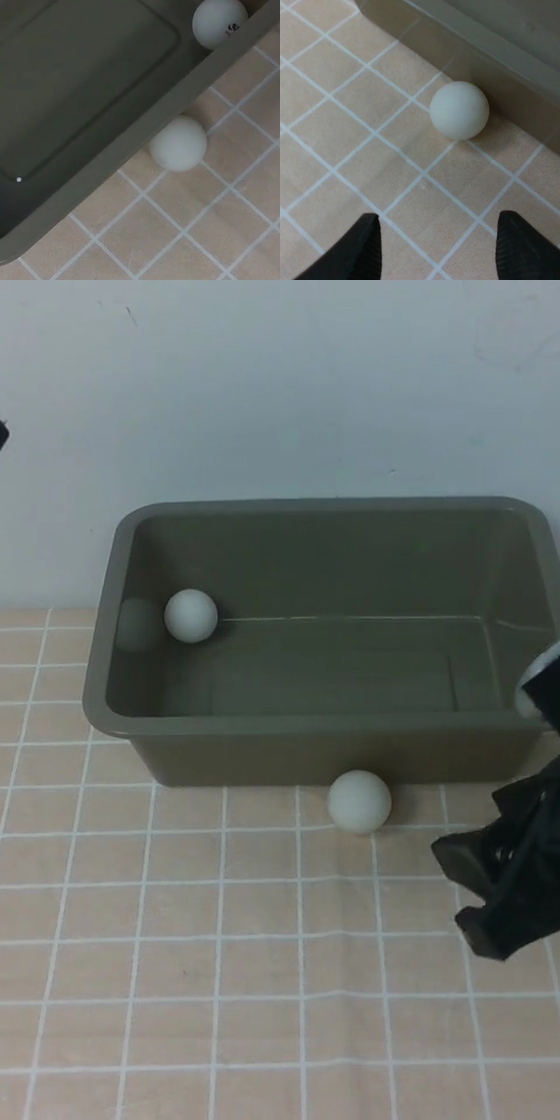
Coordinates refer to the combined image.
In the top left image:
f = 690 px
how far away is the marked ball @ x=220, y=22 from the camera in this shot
It's about 0.504m away.
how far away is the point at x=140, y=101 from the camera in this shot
It's about 0.514m away.
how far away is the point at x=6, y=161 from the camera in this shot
It's about 0.493m away.
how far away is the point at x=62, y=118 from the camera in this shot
It's about 0.509m away.
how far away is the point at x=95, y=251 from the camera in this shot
It's about 0.477m away.
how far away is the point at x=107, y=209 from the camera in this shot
It's about 0.493m away.
